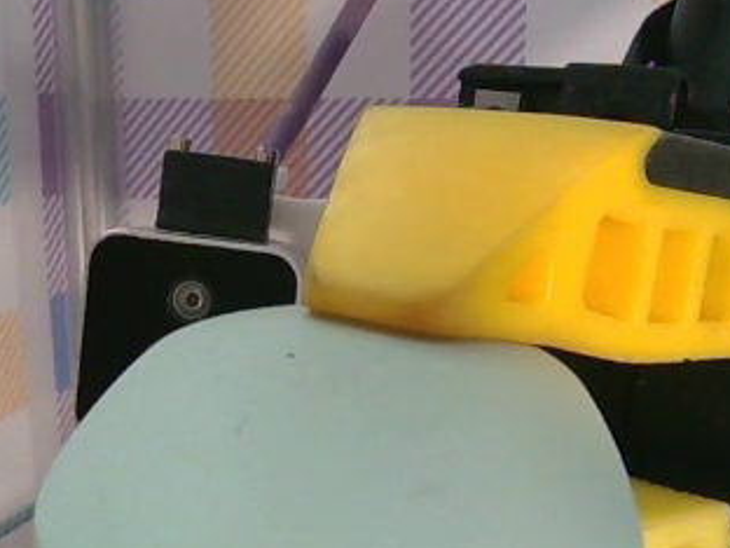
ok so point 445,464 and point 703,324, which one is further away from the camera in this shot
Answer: Point 703,324
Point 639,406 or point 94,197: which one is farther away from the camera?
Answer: Point 94,197
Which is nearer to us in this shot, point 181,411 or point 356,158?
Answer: Point 181,411
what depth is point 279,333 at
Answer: 7.8 cm
